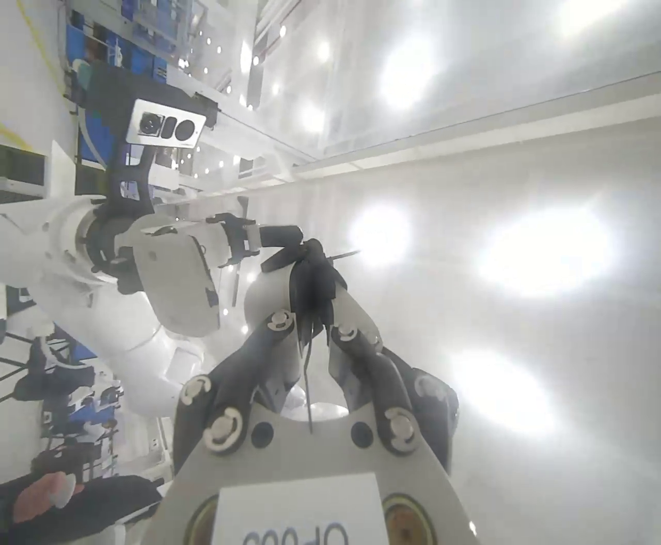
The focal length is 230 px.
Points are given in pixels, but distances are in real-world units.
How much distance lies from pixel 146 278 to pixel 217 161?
298.08 inches

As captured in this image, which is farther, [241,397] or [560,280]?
[560,280]

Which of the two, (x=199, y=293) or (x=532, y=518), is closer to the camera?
(x=199, y=293)

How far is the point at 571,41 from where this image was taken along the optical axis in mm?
2248

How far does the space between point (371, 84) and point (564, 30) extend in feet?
7.82

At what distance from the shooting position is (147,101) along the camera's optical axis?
0.15 meters

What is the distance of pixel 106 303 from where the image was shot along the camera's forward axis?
0.27m

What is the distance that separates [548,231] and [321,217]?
3.63 metres

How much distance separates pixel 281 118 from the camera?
211.21 inches

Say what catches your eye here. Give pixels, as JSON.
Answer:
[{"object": "zip tie", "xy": [307, 372]}]

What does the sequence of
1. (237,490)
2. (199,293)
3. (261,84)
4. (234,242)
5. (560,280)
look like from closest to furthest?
(237,490)
(199,293)
(234,242)
(560,280)
(261,84)

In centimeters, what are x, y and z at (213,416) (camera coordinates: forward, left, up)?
(6.3, 2.9, -4.0)

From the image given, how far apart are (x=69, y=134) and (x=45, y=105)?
1028 millimetres

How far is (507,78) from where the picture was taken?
8.710ft

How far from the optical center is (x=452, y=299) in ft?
12.14

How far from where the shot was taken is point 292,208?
564.8 centimetres

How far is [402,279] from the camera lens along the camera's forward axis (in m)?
4.03

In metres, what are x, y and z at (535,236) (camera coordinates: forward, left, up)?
(3.002, -2.831, 0.453)
